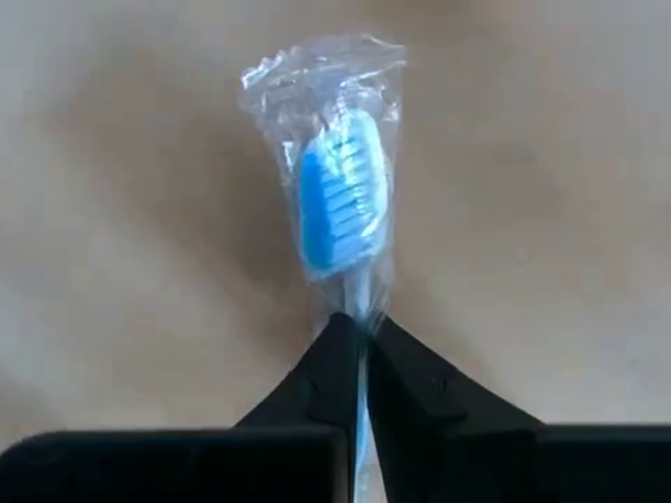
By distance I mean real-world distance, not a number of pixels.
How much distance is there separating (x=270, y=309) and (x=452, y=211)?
0.040 meters

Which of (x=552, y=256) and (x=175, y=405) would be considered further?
(x=175, y=405)

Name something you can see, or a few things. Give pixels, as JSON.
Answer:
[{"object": "blue toothbrush", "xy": [341, 197]}]

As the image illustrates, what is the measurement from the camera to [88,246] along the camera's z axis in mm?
86

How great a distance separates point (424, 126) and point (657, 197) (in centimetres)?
4.0

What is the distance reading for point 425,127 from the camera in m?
0.072

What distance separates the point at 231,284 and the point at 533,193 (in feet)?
0.186

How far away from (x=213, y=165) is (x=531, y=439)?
0.062 meters

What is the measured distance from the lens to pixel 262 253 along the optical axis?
8.4 cm

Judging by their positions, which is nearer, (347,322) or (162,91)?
(162,91)

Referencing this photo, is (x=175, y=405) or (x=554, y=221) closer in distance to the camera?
(x=554, y=221)

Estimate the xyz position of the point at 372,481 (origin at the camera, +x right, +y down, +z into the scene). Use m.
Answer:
(0.009, 0.058, 0.113)

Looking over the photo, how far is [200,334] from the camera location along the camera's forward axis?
9.4 centimetres

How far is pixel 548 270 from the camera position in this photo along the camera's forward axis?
81 millimetres

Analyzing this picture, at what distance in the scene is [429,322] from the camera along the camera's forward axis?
0.291 ft

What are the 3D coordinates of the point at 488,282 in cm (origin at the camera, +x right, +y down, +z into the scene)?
(2.8, 0.6, 8.3)

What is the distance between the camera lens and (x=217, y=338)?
0.094 m

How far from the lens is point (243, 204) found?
0.081 meters
